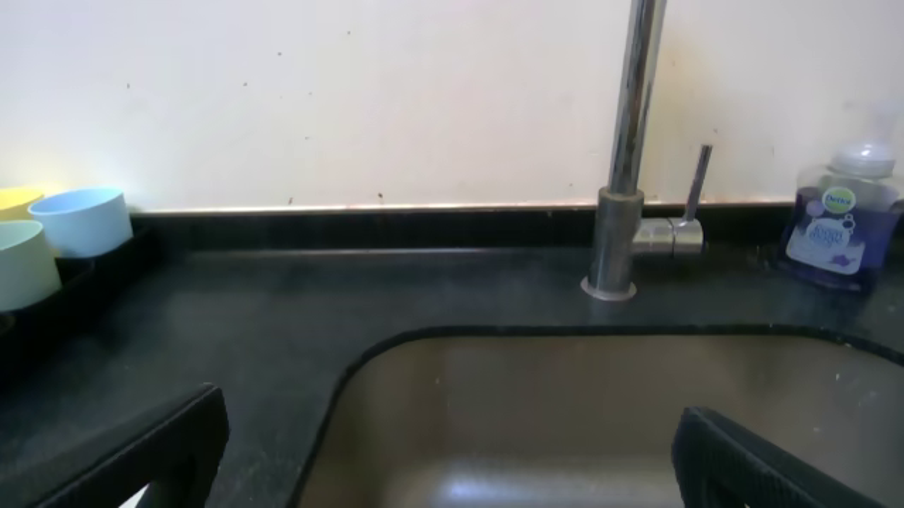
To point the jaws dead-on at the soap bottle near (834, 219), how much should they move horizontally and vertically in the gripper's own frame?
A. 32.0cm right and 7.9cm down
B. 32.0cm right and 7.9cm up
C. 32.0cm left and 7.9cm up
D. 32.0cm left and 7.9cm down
A
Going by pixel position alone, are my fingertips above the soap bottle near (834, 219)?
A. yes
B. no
B
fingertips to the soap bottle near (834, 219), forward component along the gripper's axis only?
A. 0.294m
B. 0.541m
A
